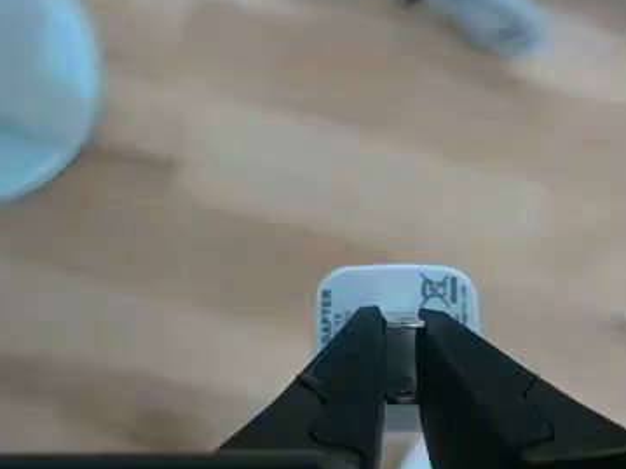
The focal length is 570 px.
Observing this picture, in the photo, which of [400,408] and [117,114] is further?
[117,114]

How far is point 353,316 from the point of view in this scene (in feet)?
0.330

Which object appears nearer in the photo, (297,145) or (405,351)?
(405,351)

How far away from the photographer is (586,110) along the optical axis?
23.5cm

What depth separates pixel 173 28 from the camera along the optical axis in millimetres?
249

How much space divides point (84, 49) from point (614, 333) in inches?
9.83

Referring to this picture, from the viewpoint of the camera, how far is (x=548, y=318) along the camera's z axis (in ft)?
0.761

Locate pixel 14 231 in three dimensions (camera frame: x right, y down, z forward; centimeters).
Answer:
(-12.5, -0.1, 24.9)

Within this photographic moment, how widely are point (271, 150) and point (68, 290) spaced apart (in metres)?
0.103

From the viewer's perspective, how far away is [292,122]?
24.4 cm

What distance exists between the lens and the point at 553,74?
23.7 centimetres

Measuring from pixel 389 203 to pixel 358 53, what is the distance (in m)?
0.066

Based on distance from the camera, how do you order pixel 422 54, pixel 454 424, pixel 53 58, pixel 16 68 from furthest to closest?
pixel 422 54
pixel 53 58
pixel 16 68
pixel 454 424

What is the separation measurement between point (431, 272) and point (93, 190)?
0.588 feet

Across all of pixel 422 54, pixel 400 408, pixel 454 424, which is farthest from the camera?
pixel 422 54

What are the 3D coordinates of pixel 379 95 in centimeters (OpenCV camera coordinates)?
(2.9, -5.9, 24.2)

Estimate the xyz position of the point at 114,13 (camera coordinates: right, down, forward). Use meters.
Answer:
(-0.085, -0.095, 0.251)

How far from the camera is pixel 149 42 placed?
0.249 meters

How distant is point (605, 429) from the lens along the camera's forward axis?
0.061 metres

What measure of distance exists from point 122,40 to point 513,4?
0.163 m

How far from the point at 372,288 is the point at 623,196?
0.172 metres

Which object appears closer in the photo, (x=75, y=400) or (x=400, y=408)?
(x=400, y=408)

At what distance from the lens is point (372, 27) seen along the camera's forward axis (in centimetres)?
24.3
